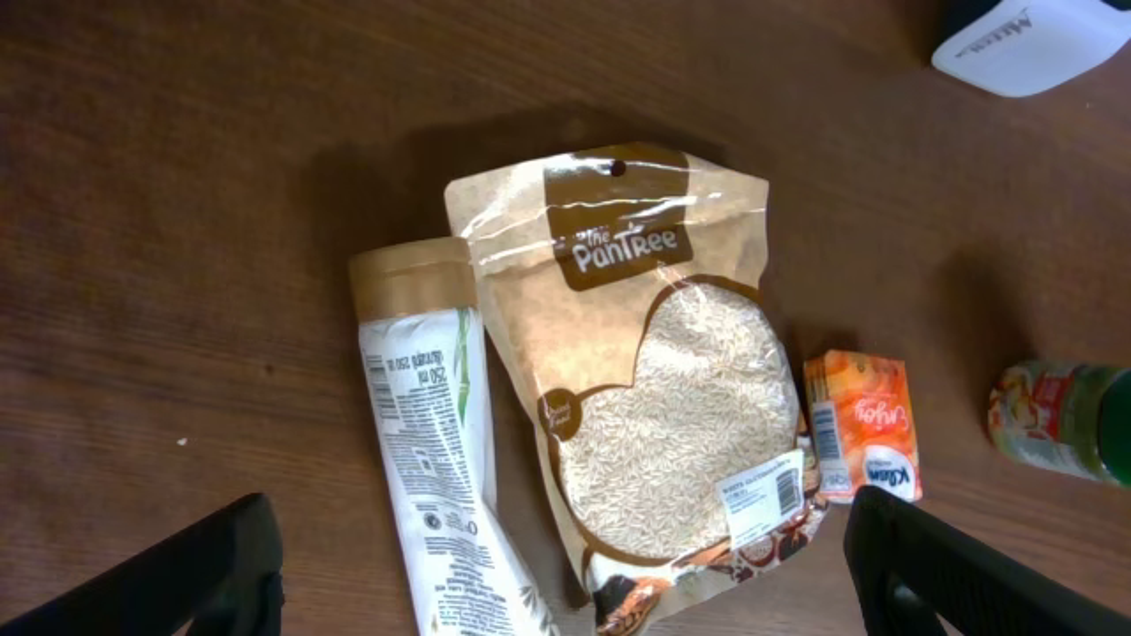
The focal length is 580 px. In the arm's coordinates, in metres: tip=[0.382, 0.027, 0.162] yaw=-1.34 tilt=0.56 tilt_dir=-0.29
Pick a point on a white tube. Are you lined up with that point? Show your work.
White tube: at (433, 477)
Where the gripper would land: (463, 418)
Error right in the picture ≈ -0.010 m
Error up in the picture ≈ -0.023 m
Picture right, in the arm's axes = (cos(yaw), sin(yaw)) = (cos(-1.34), sin(-1.34)) = (0.229, -0.973)
Picture up, in the arm's axes = (-sin(yaw), cos(yaw)) = (0.973, 0.229)
Move = error right * picture right + error up * picture up = -0.010 * (0.229, -0.973) + (-0.023) * (0.973, 0.229) = (-0.025, 0.004) m
New position = tip + move = (0.382, 0.027) + (-0.025, 0.004) = (0.357, 0.031) m
Length of the move = sqrt((-0.025)^2 + 0.004^2) = 0.025 m
Lined up (within 0.02 m)? 0.025 >= 0.02, so no
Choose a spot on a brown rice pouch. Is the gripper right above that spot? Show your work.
Brown rice pouch: at (654, 407)
Where the gripper would land: (463, 418)
Error right in the picture ≈ 0.095 m
Error up in the picture ≈ -0.003 m
Picture right, in the arm's axes = (cos(yaw), sin(yaw)) = (cos(-1.34), sin(-1.34)) = (0.229, -0.973)
Picture up, in the arm's axes = (-sin(yaw), cos(yaw)) = (0.973, 0.229)
Move = error right * picture right + error up * picture up = 0.095 * (0.229, -0.973) + (-0.003) * (0.973, 0.229) = (0.019, -0.093) m
New position = tip + move = (0.382, 0.027) + (0.019, -0.093) = (0.401, -0.066) m
Length of the move = sqrt(0.019^2 + (-0.093)^2) = 0.095 m
Lined up (within 0.02 m)? 0.095 >= 0.02, so no
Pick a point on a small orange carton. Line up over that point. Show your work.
Small orange carton: at (863, 424)
Where the gripper would land: (463, 418)
Error right in the picture ≈ 0.205 m
Error up in the picture ≈ -0.013 m
Picture right, in the arm's axes = (cos(yaw), sin(yaw)) = (cos(-1.34), sin(-1.34)) = (0.229, -0.973)
Picture up, in the arm's axes = (-sin(yaw), cos(yaw)) = (0.973, 0.229)
Move = error right * picture right + error up * picture up = 0.205 * (0.229, -0.973) + (-0.013) * (0.973, 0.229) = (0.034, -0.202) m
New position = tip + move = (0.382, 0.027) + (0.034, -0.202) = (0.416, -0.175) m
Length of the move = sqrt(0.034^2 + (-0.202)^2) = 0.205 m
Lined up already (within 0.02 m)? 0.205 >= 0.02, so no
